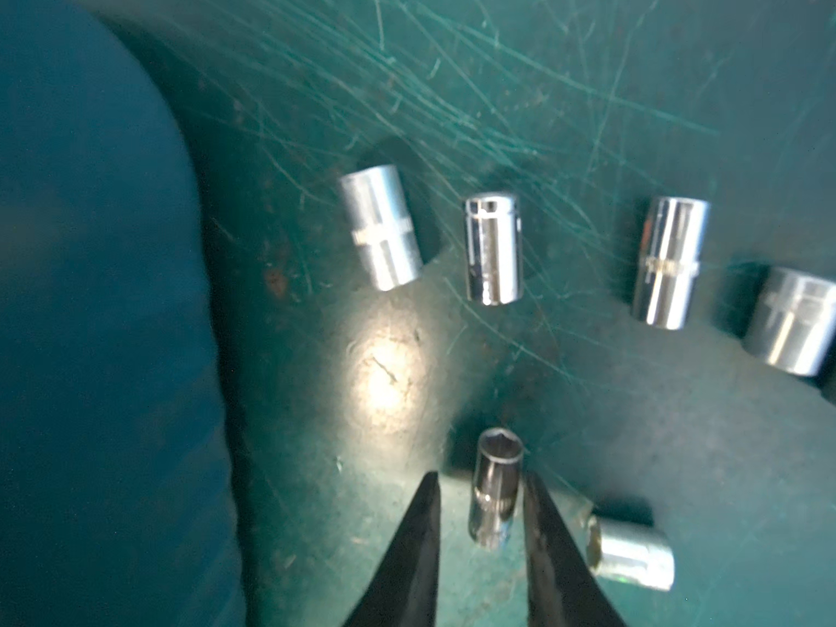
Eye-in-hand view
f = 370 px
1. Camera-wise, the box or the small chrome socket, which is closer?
The box
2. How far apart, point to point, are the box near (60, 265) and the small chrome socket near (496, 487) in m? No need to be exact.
0.09 m
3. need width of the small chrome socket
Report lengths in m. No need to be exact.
0.01 m
